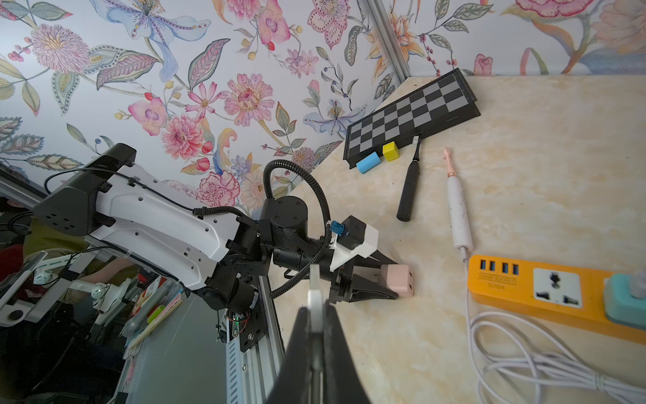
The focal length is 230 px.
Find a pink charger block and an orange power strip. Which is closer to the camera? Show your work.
Pink charger block: pixel (398, 282), depth ≈ 34.2 cm
Orange power strip: pixel (545, 283), depth ≈ 24.4 cm
Compare the depths: 24.4 < 34.2
Closer to the camera: orange power strip
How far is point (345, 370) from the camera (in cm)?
6.5
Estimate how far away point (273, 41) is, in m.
0.647
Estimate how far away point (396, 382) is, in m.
0.294
